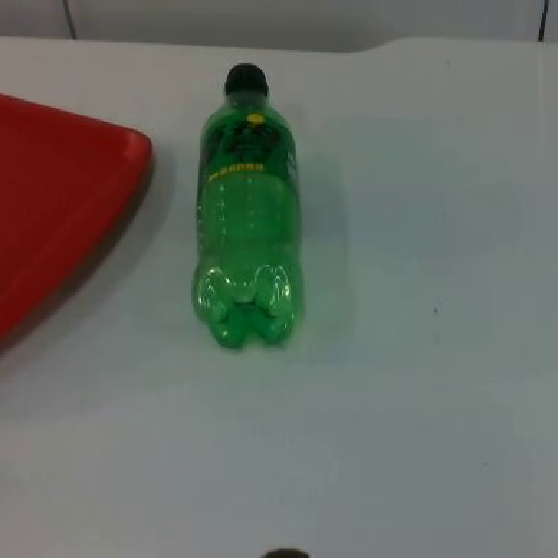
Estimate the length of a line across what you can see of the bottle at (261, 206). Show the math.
Actual size ≈ 6.0 cm
Endpoints: (197, 206), (298, 206)
Apparent size = 298 - 197 = 101 px
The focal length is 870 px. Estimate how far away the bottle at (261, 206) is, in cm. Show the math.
Depth = focal length * actual size / apparent size = 870 * 6.0 / 101 = 51.7 cm
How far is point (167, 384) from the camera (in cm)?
49.7
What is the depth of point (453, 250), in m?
0.567
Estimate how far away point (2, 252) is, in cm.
56.3
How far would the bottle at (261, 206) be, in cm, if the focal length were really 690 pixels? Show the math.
Depth = focal length * actual size / apparent size = 690 * 6.0 / 101 = 41.0 cm
